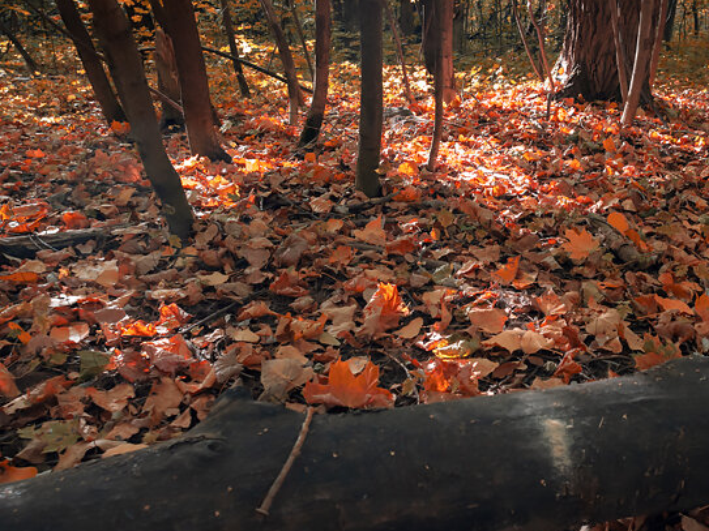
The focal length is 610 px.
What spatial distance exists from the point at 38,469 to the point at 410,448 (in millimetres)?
1065

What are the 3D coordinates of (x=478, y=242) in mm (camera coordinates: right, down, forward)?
(666, -123, 3143)

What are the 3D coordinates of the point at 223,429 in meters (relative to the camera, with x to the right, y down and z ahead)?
(-0.27, 0.37, 1.47)

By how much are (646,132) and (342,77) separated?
8347 millimetres

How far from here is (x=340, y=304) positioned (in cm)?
263

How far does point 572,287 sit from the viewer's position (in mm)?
2495

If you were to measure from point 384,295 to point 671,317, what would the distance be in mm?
1121

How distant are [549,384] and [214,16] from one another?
15052 millimetres

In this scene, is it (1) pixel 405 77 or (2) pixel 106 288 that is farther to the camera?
(1) pixel 405 77

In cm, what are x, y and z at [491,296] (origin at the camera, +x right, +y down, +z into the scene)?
(59, 13, 250)

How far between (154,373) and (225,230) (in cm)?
133

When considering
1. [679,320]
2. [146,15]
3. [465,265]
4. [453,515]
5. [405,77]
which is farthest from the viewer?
[146,15]

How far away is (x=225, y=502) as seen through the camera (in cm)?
131

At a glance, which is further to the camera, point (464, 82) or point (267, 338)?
point (464, 82)

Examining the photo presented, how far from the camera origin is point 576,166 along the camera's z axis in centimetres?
411

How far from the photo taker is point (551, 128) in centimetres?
521

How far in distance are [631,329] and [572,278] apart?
0.50m

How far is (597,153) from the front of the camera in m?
4.47

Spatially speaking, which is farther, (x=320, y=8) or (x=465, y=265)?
(x=320, y=8)

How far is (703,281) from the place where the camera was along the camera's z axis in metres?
2.40

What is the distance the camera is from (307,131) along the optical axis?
5.35m

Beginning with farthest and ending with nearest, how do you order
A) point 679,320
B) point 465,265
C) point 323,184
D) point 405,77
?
point 405,77 > point 323,184 > point 465,265 > point 679,320

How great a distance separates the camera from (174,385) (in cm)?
213
